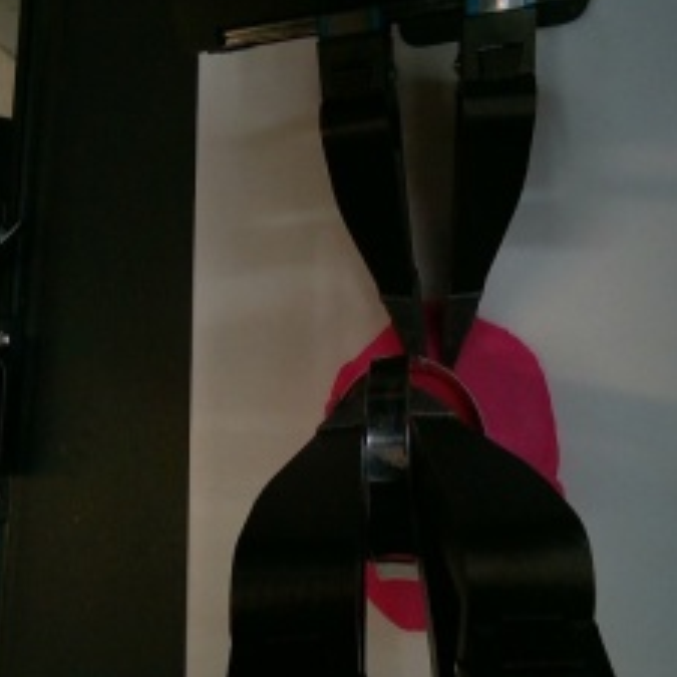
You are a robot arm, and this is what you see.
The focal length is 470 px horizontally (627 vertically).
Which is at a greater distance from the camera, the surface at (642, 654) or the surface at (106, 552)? The surface at (106, 552).
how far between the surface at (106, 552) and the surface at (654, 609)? About 22.2 cm.
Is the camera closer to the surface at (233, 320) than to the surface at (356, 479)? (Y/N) N.
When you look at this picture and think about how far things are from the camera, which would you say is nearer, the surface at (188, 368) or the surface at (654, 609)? The surface at (654, 609).
